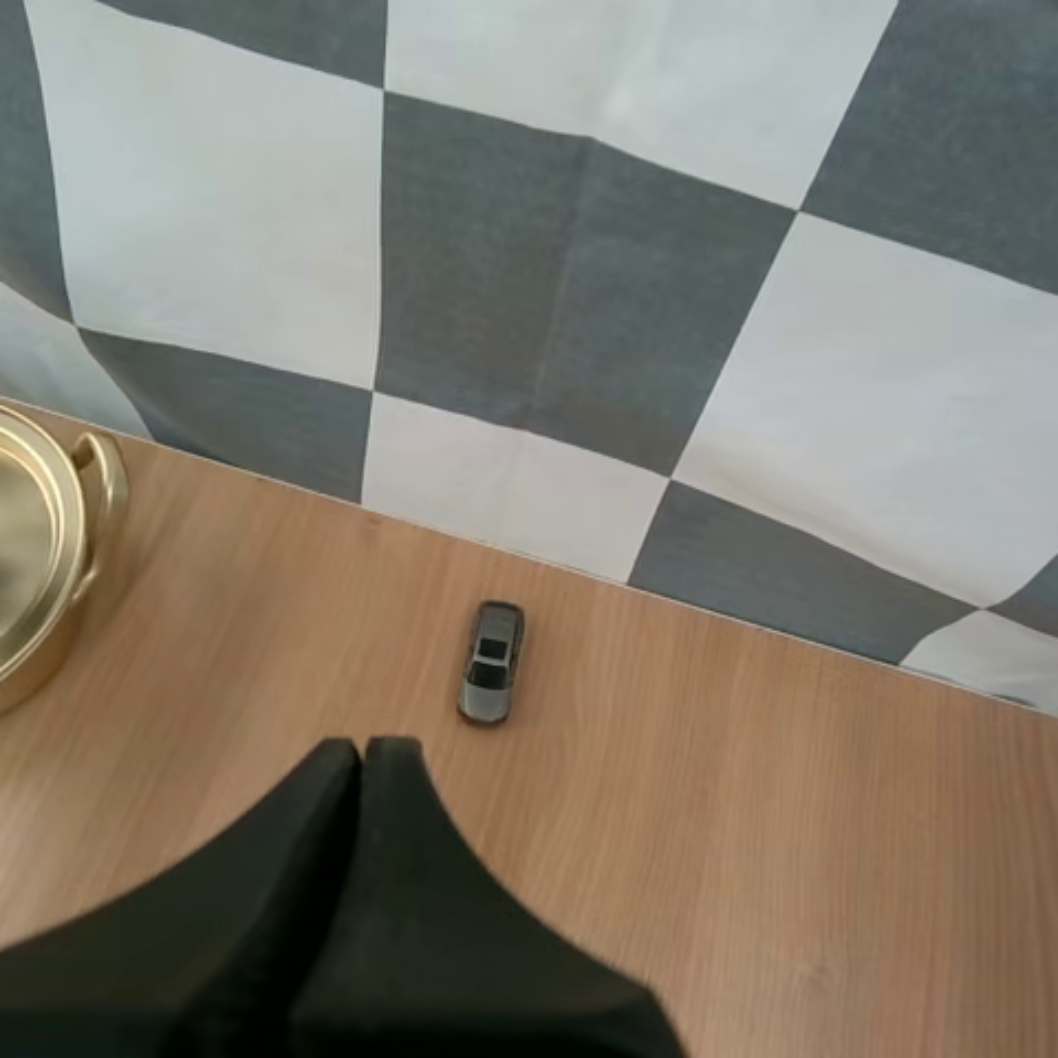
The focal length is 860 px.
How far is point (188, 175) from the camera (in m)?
0.365
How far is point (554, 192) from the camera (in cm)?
31.7
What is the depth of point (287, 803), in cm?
9.5
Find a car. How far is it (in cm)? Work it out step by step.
Position in the image: (490, 673)
Edge pixels: (481, 721), (503, 602)
Size in the image = √((503 - 481)² + (721 - 602)²) = 121 px
Actual size ≈ 6.2 cm
Distance from the camera = focal length · actual size / size in the image = 860 · 6.2 / 121 = 44.1 cm
